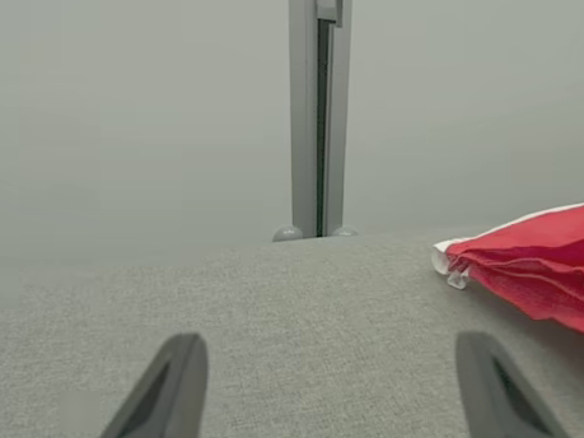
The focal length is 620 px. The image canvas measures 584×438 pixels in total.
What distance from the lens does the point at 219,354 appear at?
0.297 m

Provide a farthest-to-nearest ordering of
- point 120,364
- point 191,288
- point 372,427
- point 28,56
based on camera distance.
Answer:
1. point 28,56
2. point 191,288
3. point 120,364
4. point 372,427

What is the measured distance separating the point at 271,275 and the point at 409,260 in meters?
0.088

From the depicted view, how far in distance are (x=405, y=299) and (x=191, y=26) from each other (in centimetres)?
43.8

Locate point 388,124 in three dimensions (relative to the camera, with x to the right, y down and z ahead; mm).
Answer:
(114, -109, 736)

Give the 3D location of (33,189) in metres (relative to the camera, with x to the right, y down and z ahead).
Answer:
(-0.275, -0.031, 0.700)

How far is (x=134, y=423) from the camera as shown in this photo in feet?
0.277

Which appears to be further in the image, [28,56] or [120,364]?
[28,56]

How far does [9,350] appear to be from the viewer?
31.1 centimetres

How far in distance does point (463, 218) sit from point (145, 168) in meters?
0.393

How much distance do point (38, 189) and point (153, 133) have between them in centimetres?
13.7

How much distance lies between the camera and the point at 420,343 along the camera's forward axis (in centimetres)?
30.0

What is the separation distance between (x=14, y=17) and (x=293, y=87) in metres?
0.279

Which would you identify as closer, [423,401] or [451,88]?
[423,401]

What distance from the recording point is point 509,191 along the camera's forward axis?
791 millimetres

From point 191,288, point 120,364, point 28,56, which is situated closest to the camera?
point 120,364

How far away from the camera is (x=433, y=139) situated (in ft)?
2.461

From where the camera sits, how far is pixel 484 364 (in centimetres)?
9.2

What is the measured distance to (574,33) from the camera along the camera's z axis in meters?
0.722

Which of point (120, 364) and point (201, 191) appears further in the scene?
point (201, 191)

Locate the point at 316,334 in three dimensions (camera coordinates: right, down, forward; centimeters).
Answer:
(1.3, 5.8, 31.3)

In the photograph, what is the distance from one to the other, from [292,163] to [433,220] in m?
0.195

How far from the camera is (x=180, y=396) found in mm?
88
